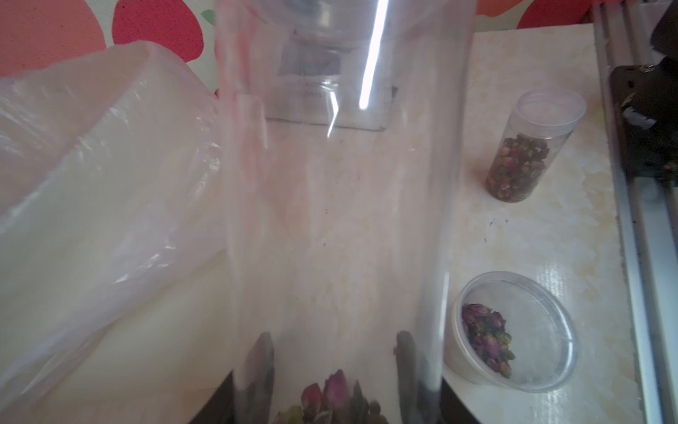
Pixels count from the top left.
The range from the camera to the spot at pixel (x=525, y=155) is 256 mm.
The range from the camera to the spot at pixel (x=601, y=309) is 235 mm.
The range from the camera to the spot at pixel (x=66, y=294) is 89 mm.
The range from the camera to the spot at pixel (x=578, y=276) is 253 mm.
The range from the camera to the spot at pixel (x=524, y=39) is 469 mm.
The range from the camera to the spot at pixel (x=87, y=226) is 97 mm.
